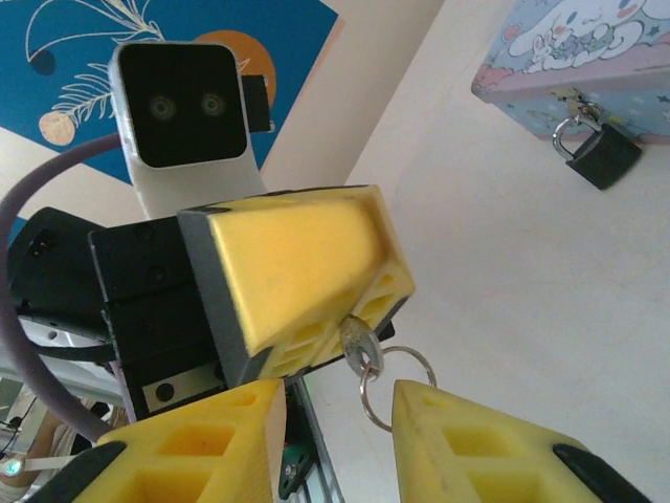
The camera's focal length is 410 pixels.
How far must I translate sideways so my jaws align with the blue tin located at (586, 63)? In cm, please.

right by 13.5

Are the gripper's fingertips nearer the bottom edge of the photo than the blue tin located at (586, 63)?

Yes.

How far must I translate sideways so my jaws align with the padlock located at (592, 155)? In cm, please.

right by 15.8

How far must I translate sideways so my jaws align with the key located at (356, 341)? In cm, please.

right by 0.4

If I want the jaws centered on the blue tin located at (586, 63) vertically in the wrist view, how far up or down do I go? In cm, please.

up by 6.4

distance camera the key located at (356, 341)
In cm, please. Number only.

9.8

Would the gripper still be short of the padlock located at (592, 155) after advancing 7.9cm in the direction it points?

Yes.

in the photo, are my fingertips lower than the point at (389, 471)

No.

